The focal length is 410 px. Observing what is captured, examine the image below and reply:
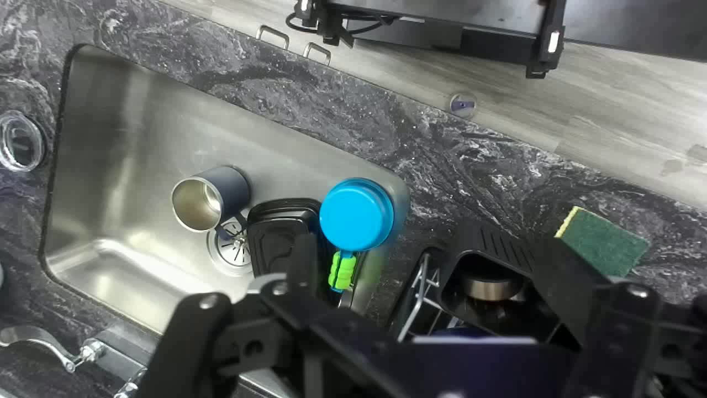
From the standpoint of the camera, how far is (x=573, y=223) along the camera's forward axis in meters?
0.457

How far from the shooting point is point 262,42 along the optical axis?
1.608ft

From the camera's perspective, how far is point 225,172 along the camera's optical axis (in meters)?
0.662

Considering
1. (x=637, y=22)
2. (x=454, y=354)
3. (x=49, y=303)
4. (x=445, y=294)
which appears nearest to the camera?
(x=454, y=354)

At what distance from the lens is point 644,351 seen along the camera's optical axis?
0.279 feet

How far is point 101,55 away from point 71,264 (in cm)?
38.3

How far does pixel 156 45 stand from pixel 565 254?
56.2 centimetres

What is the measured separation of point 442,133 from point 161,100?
498mm

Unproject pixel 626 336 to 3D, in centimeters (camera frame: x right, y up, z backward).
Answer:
(6.0, -3.0, -8.9)

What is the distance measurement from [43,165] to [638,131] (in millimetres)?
896

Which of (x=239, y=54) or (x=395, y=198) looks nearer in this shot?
(x=239, y=54)

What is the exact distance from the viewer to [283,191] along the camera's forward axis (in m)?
0.685

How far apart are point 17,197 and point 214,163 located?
333 mm

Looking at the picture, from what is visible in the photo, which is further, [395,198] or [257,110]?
[395,198]

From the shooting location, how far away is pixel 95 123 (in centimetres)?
69.5

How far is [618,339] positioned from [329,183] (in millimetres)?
585

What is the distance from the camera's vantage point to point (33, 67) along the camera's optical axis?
0.612 meters

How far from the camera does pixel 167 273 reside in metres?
0.773

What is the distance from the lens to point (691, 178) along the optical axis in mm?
537

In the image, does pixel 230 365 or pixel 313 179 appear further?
pixel 313 179

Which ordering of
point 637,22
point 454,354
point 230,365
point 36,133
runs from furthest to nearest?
1. point 36,133
2. point 637,22
3. point 230,365
4. point 454,354

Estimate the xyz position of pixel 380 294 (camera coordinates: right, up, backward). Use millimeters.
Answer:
(37, -127, -549)

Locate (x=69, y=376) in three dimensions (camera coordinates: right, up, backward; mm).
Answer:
(-500, -309, -715)
